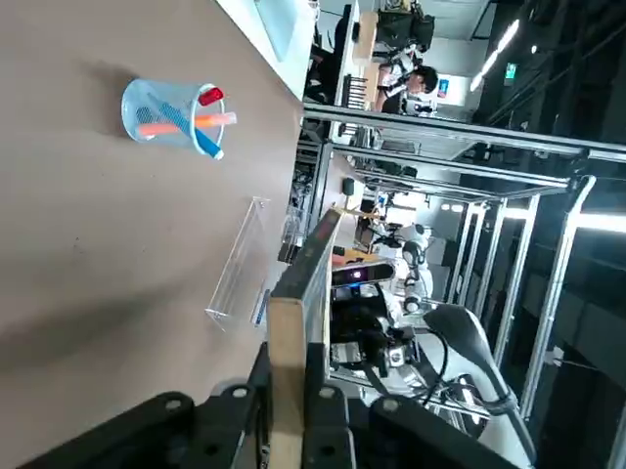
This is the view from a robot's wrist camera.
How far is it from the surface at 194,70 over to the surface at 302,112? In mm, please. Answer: 671 mm
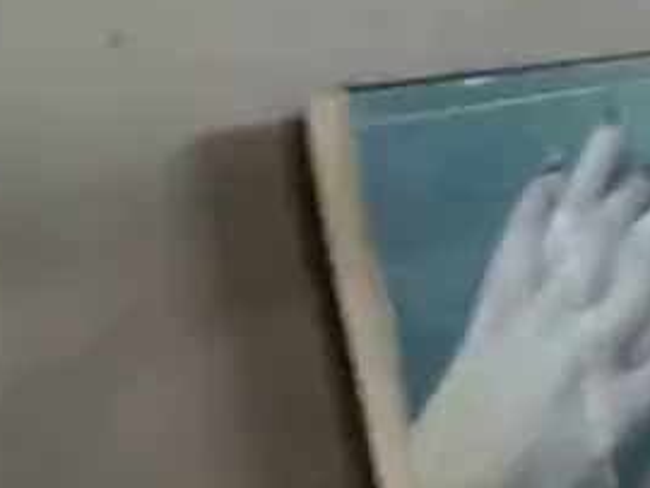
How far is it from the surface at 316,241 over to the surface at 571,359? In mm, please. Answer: 73 mm
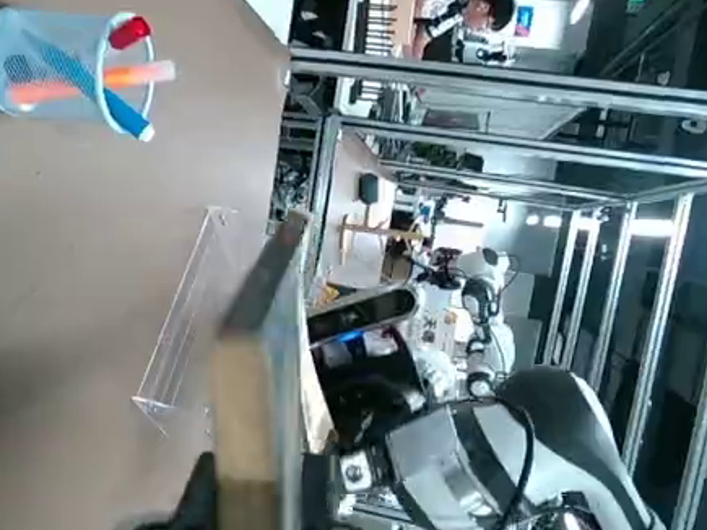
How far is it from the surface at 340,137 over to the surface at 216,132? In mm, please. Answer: 1066 mm
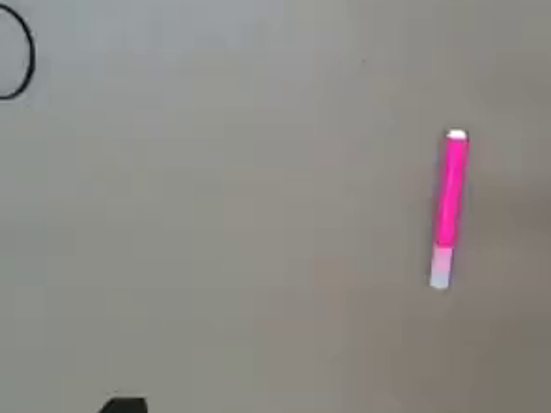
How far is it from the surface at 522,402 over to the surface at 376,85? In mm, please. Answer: 306 mm
